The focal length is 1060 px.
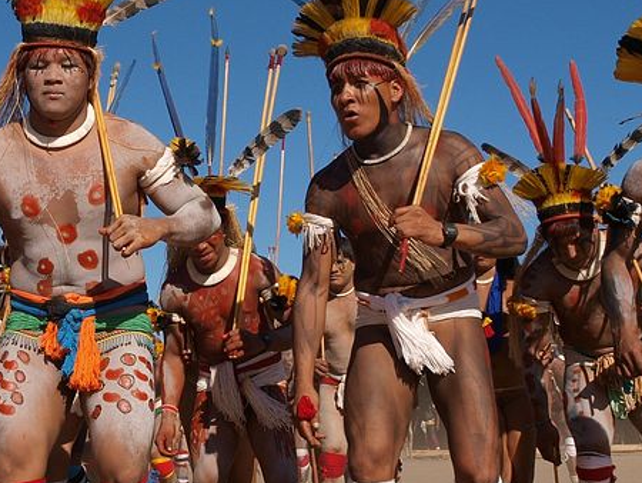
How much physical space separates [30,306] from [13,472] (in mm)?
694

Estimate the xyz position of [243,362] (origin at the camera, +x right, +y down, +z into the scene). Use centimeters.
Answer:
(-45, 70, 615)

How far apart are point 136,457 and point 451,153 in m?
1.83

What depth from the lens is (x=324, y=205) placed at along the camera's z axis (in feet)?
15.4

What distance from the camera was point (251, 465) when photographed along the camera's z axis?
6.40m

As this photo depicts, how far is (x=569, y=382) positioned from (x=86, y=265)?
3.47 m

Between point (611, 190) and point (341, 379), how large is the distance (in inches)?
105

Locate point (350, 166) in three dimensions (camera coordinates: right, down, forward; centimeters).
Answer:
(13, -33, 476)

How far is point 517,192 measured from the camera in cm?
705

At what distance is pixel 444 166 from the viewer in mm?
4580

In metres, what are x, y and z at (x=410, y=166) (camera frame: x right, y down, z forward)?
(0.38, -0.32, 4.61)

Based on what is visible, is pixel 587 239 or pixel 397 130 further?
pixel 587 239

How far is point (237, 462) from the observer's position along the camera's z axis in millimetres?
6296

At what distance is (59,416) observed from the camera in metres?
4.32

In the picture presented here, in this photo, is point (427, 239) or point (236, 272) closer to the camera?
point (427, 239)

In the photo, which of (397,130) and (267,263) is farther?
(267,263)

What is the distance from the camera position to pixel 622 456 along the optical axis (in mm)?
16908

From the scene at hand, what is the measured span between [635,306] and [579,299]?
1.59 meters

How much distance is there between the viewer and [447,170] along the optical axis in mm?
4571

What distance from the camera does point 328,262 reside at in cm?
465

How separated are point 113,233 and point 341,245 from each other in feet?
4.61
